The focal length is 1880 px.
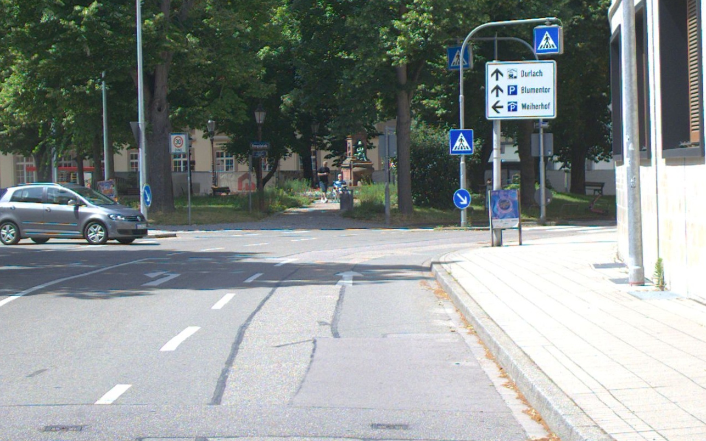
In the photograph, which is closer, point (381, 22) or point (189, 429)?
point (189, 429)

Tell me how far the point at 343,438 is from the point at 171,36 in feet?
167

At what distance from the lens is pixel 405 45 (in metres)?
62.0

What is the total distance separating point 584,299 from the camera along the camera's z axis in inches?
838

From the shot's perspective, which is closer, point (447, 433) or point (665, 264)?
point (447, 433)

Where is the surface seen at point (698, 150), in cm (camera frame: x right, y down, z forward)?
(390, -79, 2138)

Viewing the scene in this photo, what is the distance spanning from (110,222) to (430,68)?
2163 cm

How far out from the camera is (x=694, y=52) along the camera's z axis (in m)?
22.7

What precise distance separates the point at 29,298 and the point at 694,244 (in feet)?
29.2

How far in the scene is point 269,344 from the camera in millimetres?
17853

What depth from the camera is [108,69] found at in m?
64.2

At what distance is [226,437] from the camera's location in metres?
11.3

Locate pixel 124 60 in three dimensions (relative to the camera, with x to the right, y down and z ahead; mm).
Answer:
(-7706, -5374, 63423)

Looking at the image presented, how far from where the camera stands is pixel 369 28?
65207 mm

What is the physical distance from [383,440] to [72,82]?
6400 cm

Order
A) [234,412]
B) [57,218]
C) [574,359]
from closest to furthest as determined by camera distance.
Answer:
[234,412], [574,359], [57,218]

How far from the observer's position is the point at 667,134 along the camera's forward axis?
24232 mm

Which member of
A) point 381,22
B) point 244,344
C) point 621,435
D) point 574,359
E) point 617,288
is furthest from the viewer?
point 381,22

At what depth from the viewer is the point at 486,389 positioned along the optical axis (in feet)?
46.0

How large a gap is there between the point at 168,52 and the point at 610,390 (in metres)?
49.5

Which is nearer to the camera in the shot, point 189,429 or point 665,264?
point 189,429

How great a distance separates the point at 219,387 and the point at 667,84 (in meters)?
11.7

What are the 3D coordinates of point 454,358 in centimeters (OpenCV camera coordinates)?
(90, 122, 1667)
